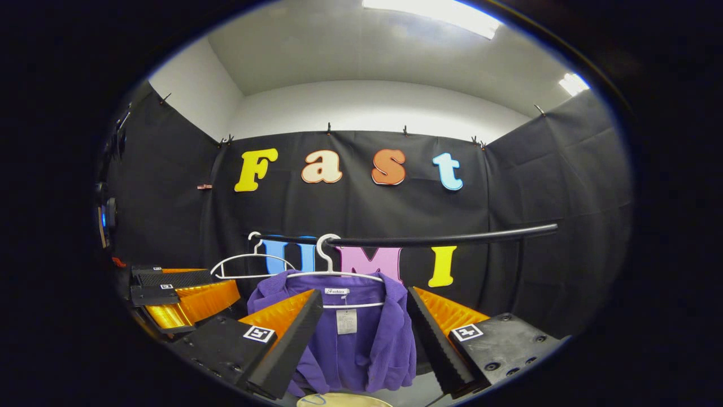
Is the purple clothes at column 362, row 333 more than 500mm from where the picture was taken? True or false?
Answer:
false
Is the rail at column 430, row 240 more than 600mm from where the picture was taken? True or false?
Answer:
false
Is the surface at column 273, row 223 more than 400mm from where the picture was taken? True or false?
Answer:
true
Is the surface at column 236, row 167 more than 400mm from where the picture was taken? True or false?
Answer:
true
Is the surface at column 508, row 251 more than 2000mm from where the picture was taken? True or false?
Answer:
false
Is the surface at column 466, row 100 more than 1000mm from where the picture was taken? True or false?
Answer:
true
